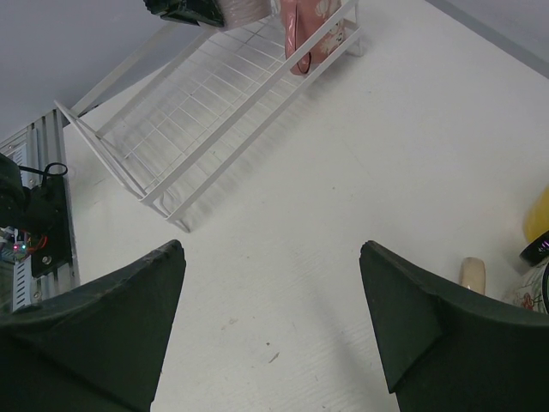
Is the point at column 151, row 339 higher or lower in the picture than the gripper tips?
In the picture, the point at column 151, row 339 appears lower than the gripper tips.
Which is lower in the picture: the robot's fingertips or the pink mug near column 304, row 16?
The robot's fingertips are lower in the picture.
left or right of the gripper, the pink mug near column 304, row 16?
Horizontally, the pink mug near column 304, row 16 is offset from the gripper to the right.
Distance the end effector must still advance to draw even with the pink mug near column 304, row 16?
The remaining forward travel before the fingers are even with the pink mug near column 304, row 16 is 379 millimetres.
